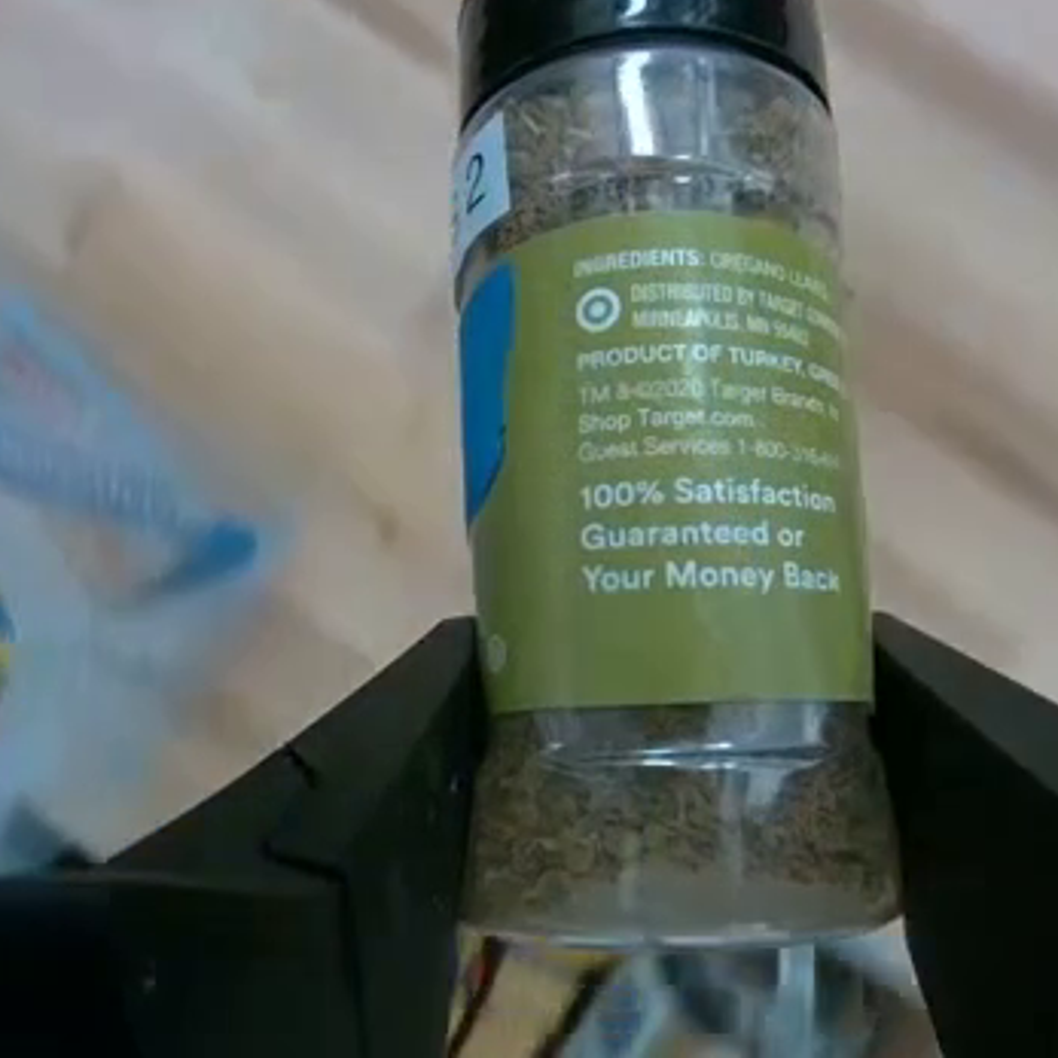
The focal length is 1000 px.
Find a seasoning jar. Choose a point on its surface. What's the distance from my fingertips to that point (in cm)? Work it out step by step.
Where the fingertips would meet: pixel (681, 681), depth: about 10.9 cm
Seasoning jar: pixel (678, 809), depth: about 8.4 cm
Forward = object depth - fingertip depth = 8.4 - 10.9 = -2.5 cm
Right of the fingertips: about -0.3 cm
Down from the fingertips: about 0.7 cm
Distance = sqrt(forward^2 + right^2 + down^2) = sqrt((-2.5)^2 + (-0.3)^2 + 0.7^2) = 2.6 cm
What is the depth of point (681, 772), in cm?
8.5
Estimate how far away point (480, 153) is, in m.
0.105
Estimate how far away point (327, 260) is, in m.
0.347
